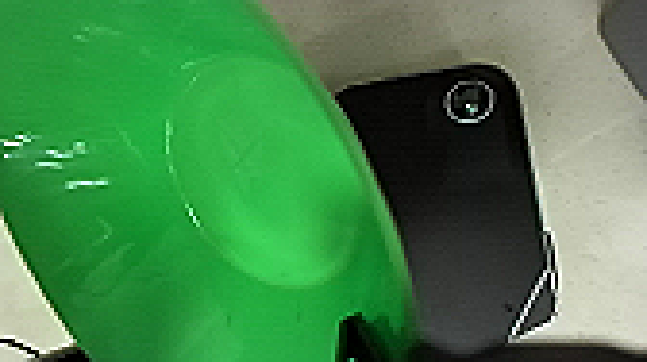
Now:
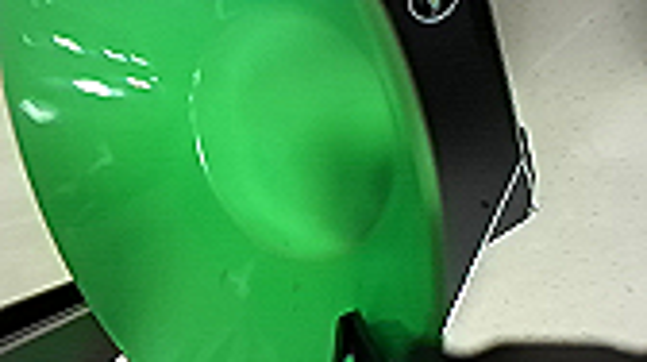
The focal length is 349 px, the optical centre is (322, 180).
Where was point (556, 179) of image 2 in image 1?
[575, 279]
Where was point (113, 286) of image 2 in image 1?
out of view
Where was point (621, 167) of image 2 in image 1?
[644, 276]
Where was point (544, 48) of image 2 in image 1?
[568, 149]
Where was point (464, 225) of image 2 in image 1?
[484, 328]
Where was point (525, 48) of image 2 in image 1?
[549, 147]
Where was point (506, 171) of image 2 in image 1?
[530, 277]
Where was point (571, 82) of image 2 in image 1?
[594, 186]
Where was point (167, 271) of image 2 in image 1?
out of view
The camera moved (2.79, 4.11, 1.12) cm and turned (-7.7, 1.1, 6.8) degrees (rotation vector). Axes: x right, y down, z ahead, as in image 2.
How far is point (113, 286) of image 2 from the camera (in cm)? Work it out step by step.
In image 1: out of view, so can't triangulate
Estimated depth ≈ 19.2 cm
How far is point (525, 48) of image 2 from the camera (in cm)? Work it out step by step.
In image 1: (549, 147)
Lens distortion: small
Without the rotation = (549, 147) rotated by (7.7, -1.1, -6.8) degrees = (537, 73)
Shift in y = 73 - 48 = 25 px
Pixels from centre = 73 - 180 = -107 px
Depth = (focal length * move down - pixels from centre * move ahead) / shift = (349 * 4.11 - (-107) * 1.12) / 25 = (1434.39 - (-119.84)) / 25 = 1554.23 / 25 = 62.2 cm
